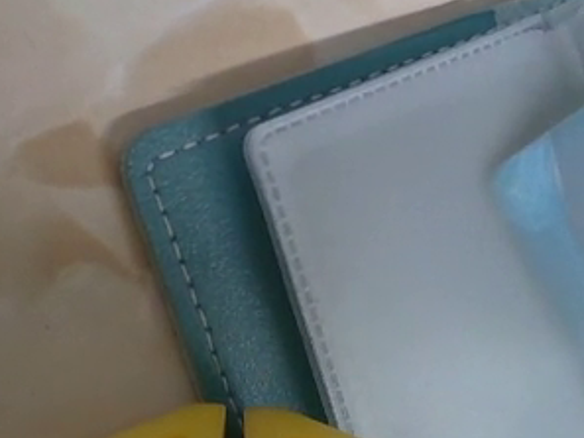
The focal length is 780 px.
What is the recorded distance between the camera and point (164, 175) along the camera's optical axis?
0.091m

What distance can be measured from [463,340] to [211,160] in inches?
1.62

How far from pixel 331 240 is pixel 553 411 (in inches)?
1.64

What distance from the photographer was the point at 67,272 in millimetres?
87

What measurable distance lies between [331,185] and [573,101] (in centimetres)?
3.9

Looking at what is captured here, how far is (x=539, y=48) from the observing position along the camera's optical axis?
4.22 inches

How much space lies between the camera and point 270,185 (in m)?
0.093

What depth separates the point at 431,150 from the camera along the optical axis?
0.101m

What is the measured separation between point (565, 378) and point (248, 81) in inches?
2.36

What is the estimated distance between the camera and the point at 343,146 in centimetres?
9.6

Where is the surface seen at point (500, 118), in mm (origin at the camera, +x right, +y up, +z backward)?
(28, 13, -105)

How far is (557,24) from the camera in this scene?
0.359 feet

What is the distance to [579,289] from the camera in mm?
111

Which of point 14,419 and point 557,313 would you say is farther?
point 557,313

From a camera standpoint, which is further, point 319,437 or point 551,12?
point 551,12

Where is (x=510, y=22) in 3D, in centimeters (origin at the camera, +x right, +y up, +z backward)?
(3.0, 2.7, -10.8)

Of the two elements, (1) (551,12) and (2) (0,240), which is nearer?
(2) (0,240)

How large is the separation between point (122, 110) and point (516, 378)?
0.207ft

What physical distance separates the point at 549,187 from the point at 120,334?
2.37 inches

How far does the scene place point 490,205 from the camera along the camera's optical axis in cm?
10.5

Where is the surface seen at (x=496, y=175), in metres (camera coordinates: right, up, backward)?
(0.027, 0.006, -0.105)
